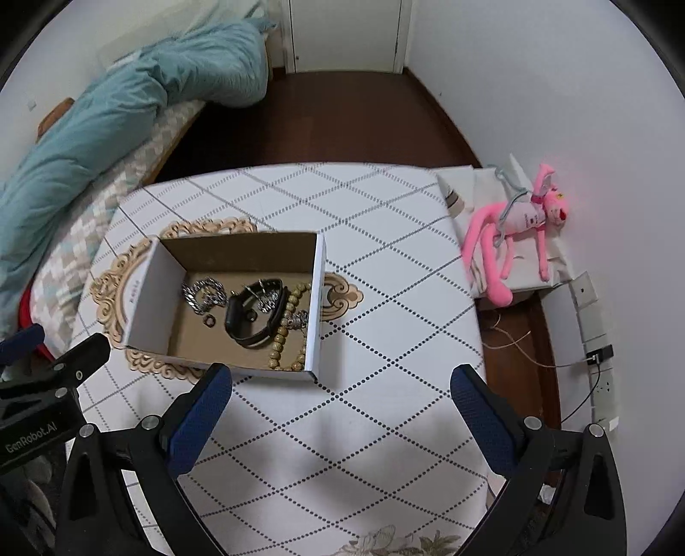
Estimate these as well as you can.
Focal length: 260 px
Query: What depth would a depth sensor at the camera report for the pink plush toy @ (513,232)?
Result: 59.9 centimetres.
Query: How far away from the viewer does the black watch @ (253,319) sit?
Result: 25.9 centimetres.
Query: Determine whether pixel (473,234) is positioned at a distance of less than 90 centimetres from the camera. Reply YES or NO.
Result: YES.
